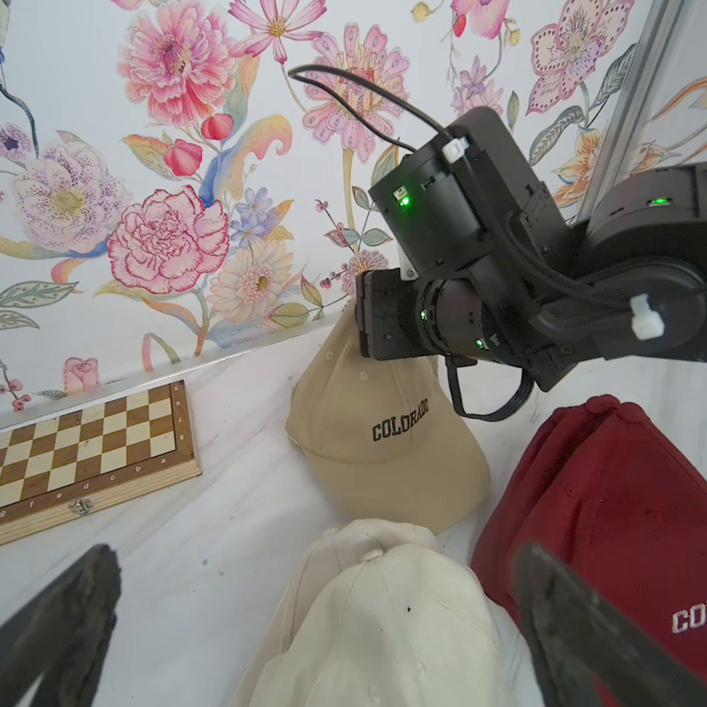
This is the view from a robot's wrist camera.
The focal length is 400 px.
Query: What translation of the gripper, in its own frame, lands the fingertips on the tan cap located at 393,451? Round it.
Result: Right 8cm / down 20cm / forward 27cm.
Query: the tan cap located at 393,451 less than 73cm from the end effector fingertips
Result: Yep.
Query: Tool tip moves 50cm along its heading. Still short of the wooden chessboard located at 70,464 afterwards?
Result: Nope.
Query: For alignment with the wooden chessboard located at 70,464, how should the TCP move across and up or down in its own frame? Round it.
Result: Left 26cm / down 21cm.
